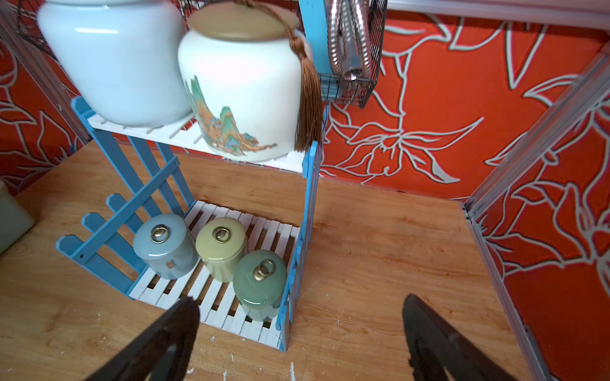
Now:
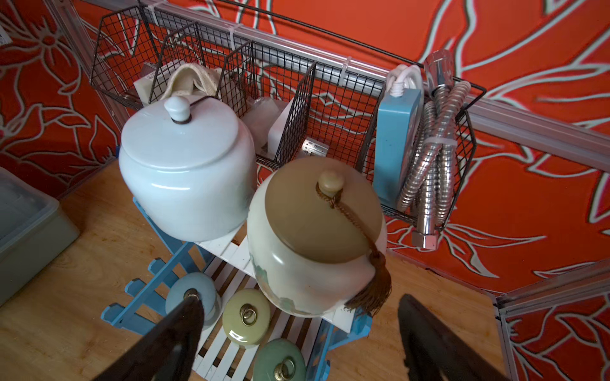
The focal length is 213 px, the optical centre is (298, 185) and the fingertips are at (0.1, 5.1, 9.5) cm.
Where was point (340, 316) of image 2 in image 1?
[293, 158]
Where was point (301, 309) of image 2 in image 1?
[243, 131]
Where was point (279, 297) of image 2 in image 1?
[218, 117]
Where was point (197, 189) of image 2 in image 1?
[124, 36]
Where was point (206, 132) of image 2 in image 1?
out of view
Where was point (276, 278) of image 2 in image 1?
[210, 85]
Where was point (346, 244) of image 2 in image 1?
[267, 30]
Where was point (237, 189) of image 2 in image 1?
[168, 47]
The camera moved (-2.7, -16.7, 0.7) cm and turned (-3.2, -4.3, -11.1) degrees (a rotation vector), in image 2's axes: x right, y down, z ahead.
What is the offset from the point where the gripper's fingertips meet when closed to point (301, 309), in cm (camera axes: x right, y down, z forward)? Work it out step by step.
Match in image 1: (243, 131)
Lens distortion: small
With the camera's turn undone = (243, 131) rotated by (3.2, 4.3, 11.1) degrees = (271, 111)
Shift in y = 111 - 309 = -198 px
Pixels from centre = 111 - 185 = -74 px
Depth = (focal length * move down - pixels from centre * move ahead) / shift = (213 * (-16.7) - (-74) * 0.7) / (-198) = (-3557.1 - (-51.8)) / (-198) = -3505.3 / (-198) = 17.7 cm
Right of the camera ≈ 0.2 cm
Down from the camera ≈ 9.6 cm
From the fingertips = (right, down, depth) - fingertips = (0.2, 9.6, 17.7) - (0.1, 5.1, 9.5) = (0.1, 4.5, 8.2) cm
Would closing now pinch that exact spot? no
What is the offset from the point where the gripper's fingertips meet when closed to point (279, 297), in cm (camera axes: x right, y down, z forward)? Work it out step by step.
Match in image 1: (218, 117)
Lens distortion: small
With the camera's turn undone = (218, 117) rotated by (3.2, 4.3, 11.1) degrees = (250, 93)
Shift in y = 93 - 297 = -204 px
Pixels from centre = 93 - 185 = -92 px
Depth = (focal length * move down - pixels from centre * move ahead) / shift = (213 * (-16.7) - (-92) * 0.7) / (-204) = (-3557.1 - (-64.4)) / (-204) = -3492.7 / (-204) = 17.1 cm
Right of the camera ≈ -1.5 cm
Down from the camera ≈ 8.4 cm
From the fingertips = (right, down, depth) - fingertips = (-1.5, 8.4, 17.1) - (0.1, 5.1, 9.5) = (-1.6, 3.3, 7.6) cm
Would closing now pinch that exact spot? no
